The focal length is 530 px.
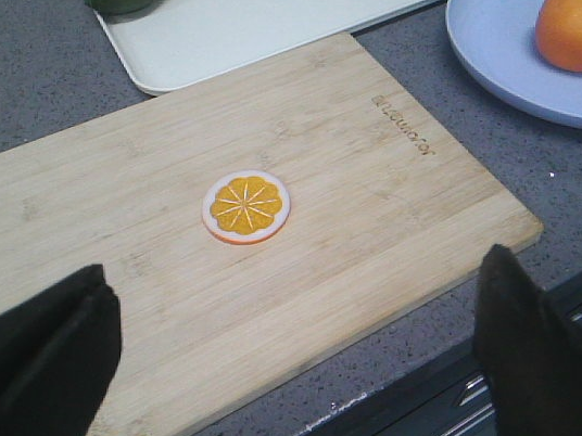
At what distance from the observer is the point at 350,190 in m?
0.36

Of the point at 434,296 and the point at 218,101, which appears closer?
the point at 434,296

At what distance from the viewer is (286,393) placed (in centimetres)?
29.0

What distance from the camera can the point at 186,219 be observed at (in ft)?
1.14

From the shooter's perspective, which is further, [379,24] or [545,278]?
[379,24]

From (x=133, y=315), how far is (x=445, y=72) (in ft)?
1.01

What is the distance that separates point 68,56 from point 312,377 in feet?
1.17

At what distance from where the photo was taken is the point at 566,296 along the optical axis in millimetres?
342

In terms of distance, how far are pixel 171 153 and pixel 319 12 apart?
217 mm

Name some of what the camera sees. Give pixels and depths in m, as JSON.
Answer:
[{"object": "light wooden cutting board", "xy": [159, 282], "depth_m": 0.322}, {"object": "thin flat orange slice", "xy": [247, 208], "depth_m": 0.347}]

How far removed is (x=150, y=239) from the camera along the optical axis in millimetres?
340

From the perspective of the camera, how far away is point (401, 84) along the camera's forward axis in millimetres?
432

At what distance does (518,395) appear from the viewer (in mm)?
89

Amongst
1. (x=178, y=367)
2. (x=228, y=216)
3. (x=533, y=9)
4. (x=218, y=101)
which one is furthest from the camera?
(x=533, y=9)

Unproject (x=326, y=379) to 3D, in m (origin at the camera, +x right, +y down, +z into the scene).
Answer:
(0.019, 0.087, 0.294)

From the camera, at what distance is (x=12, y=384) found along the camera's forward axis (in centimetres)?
7.4

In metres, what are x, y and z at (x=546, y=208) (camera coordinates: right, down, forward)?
(0.170, -0.006, 0.351)

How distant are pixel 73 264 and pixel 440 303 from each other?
22.2cm
